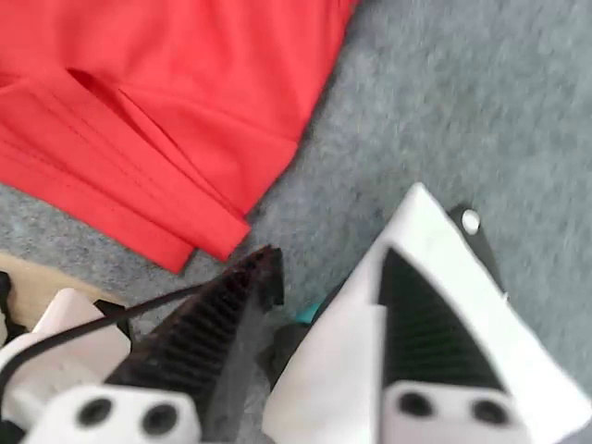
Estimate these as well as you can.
The spot at (497, 92) further away than the shirt at (139, 92)? Format: JSON -> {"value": true}
The spot at (21, 37) further away than the spot at (352, 172)? Format: JSON -> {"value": false}
The spot at (40, 52) further away than the spot at (68, 279)? Format: JSON -> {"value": false}
For this image, determine the depth of the spot at (141, 218). I need it in meters. Format: JSON -> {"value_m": 0.204}
How far from the camera would you say the spot at (241, 183) is in meters? Format: JSON -> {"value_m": 0.214}
Based on this photo, what's the distance between the shirt at (139, 92) and the spot at (141, 218) in meters? Format: JSON -> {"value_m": 0.059}
